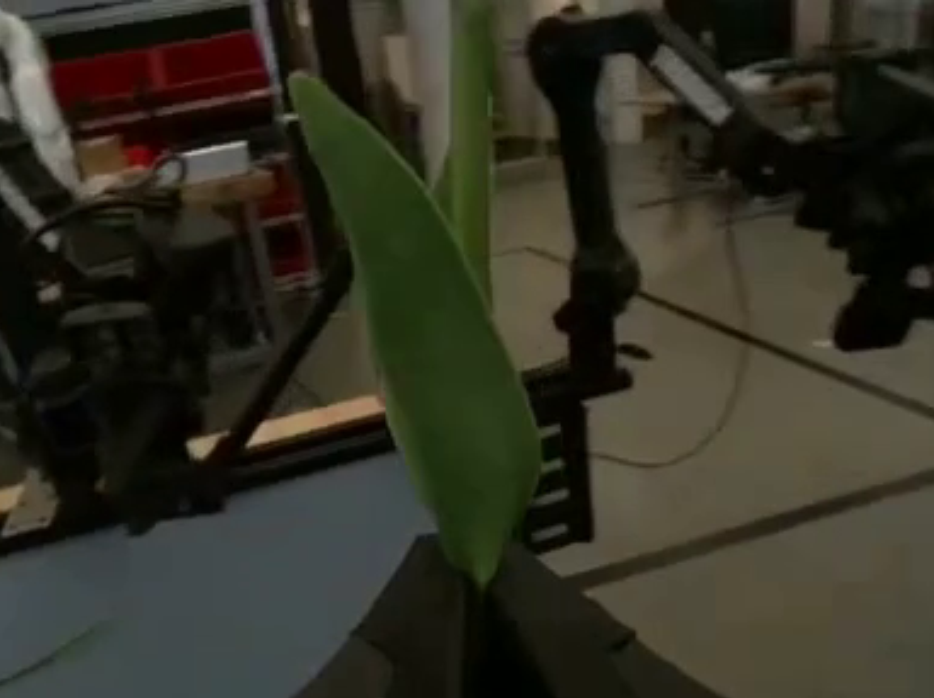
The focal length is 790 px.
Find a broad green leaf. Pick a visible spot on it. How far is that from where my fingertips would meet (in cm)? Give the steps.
Where the fingertips would meet: pixel (483, 580), depth ≈ 11.0 cm
Broad green leaf: pixel (457, 401), depth ≈ 9.7 cm
Forward = object depth - fingertip depth = 9.7 - 11.0 = -1.3 cm
Right of the fingertips ≈ -0.4 cm
Down from the fingertips ≈ -2.4 cm
Total distance = √(forward² + right² + down²) = √((-1.3)² + (-0.4)² + (-2.4)²) = 2.8 cm
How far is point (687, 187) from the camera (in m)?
5.855
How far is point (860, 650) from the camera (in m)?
1.575
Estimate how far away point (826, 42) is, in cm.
434.8
